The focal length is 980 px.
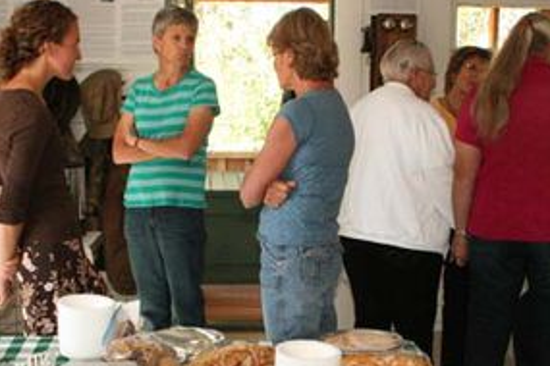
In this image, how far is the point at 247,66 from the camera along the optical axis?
790cm

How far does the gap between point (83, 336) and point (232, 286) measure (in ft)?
11.7

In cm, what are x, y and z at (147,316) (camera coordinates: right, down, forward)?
(-44, 46, 333)

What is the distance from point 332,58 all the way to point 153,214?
946mm

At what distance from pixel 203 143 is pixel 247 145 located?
15.1 feet

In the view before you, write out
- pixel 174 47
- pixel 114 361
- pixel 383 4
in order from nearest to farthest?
1. pixel 114 361
2. pixel 174 47
3. pixel 383 4

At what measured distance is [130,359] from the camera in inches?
80.5

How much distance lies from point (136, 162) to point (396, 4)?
2.52 m

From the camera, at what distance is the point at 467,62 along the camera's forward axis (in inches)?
164

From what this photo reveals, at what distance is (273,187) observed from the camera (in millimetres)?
2577

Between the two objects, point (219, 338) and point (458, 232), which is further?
point (458, 232)

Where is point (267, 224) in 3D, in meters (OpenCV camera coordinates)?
(-0.02, 0.11, 2.67)

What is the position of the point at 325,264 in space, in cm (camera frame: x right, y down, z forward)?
(14, 22, 266)

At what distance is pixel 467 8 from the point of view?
551cm

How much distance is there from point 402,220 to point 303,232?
0.82m

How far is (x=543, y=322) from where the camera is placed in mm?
3266

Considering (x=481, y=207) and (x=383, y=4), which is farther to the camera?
(x=383, y=4)

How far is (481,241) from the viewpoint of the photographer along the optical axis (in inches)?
128

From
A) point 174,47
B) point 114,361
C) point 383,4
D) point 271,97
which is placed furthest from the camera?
point 271,97

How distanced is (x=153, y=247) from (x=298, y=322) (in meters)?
0.82

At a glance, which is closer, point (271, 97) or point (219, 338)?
point (219, 338)

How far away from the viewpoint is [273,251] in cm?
267

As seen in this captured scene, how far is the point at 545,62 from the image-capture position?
3.15 metres
